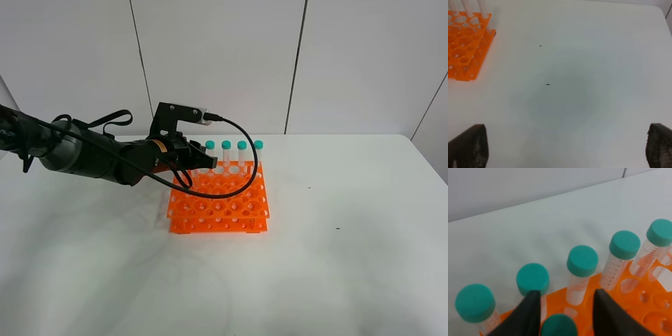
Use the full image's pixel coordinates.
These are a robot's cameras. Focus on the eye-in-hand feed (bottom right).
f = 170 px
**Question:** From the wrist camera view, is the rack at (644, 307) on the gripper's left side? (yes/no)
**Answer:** No.

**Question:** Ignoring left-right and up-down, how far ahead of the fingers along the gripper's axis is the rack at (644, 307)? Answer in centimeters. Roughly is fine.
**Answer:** 3 centimeters.

